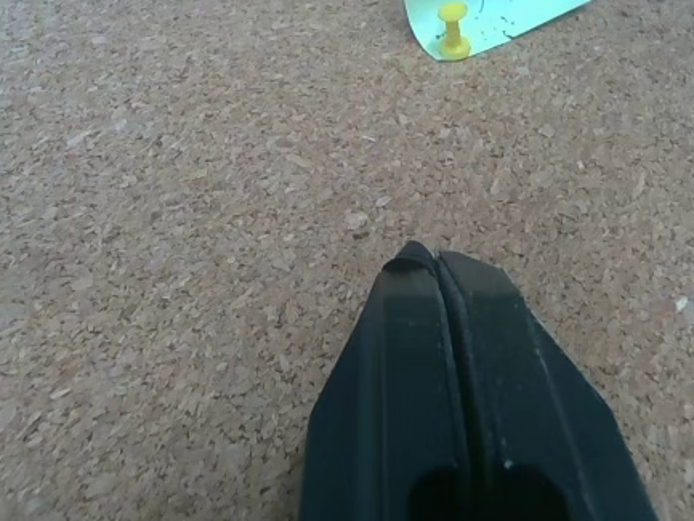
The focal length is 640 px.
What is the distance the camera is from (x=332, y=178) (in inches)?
4.83

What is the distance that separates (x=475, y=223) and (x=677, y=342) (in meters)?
0.039

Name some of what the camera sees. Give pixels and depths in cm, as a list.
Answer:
- yellow pushpin [454,23]: 14.4 cm

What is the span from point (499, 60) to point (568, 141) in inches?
1.21

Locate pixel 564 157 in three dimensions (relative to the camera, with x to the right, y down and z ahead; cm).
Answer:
(4.4, -2.1, 12.6)

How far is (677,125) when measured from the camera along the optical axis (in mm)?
132

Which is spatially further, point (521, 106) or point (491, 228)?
point (521, 106)

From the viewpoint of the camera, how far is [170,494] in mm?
87

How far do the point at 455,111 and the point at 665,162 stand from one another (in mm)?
45

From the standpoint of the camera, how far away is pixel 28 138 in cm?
13.0

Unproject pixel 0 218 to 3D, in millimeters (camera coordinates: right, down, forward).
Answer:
(-63, -8, 117)

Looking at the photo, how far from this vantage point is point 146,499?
87mm

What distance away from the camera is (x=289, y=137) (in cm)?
13.0

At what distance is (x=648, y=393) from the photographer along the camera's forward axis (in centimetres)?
9.5

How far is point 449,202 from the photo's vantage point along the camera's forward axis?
0.389 ft

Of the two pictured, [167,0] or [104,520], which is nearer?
[104,520]

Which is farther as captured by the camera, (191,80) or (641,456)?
(191,80)

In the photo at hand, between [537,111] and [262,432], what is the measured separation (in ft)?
0.292
